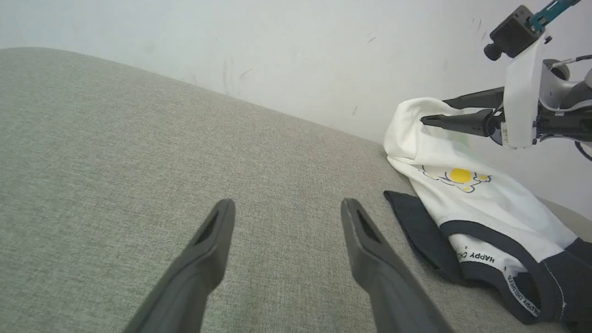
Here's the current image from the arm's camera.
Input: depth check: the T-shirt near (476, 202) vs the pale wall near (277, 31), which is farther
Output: The pale wall.
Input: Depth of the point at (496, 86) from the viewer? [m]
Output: 0.512m.
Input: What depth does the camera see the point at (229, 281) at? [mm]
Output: 168mm.
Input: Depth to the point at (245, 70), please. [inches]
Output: 20.5in.
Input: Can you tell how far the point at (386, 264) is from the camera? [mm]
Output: 73mm.
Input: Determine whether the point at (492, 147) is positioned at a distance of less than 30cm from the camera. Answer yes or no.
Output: No.
